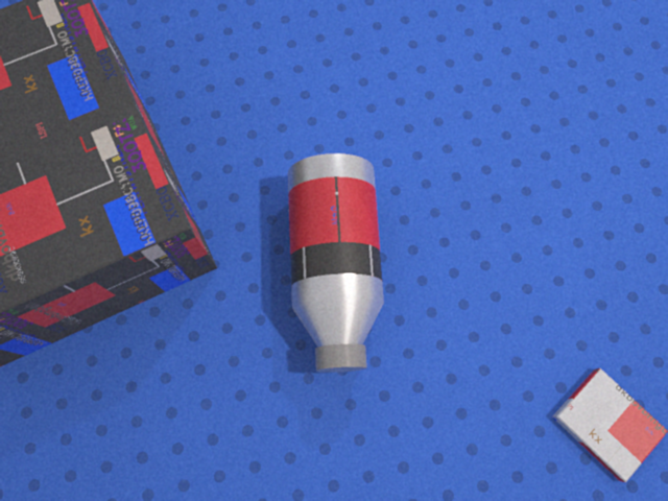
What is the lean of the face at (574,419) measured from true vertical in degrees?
90°
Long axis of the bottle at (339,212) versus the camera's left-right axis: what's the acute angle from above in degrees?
87°
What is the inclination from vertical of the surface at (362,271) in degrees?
57°
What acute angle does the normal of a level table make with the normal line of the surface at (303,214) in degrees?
42°
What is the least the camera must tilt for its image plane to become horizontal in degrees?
16°
